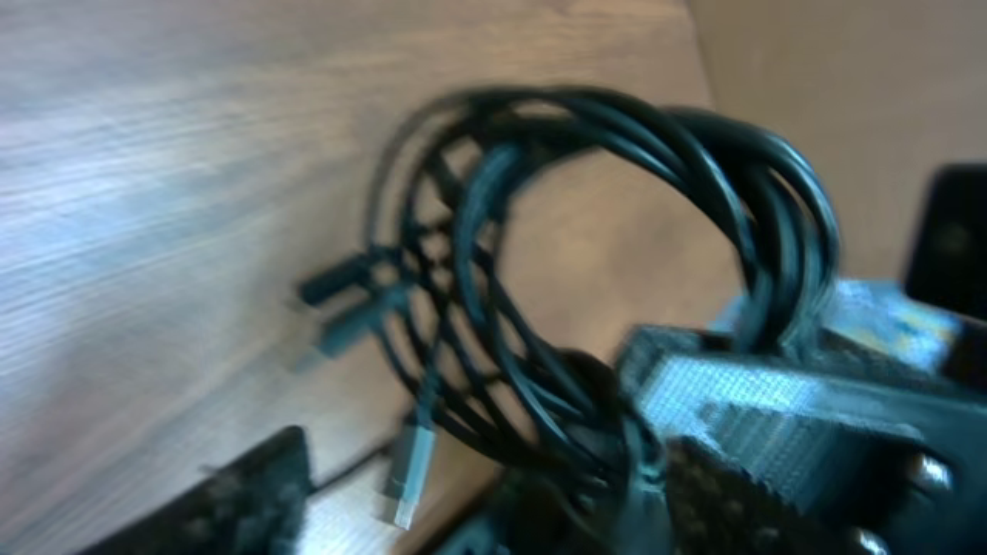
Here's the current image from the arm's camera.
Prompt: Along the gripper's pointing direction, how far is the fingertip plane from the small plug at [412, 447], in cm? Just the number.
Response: 4.0

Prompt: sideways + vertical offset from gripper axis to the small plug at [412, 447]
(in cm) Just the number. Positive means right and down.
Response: [-2.4, 3.8]

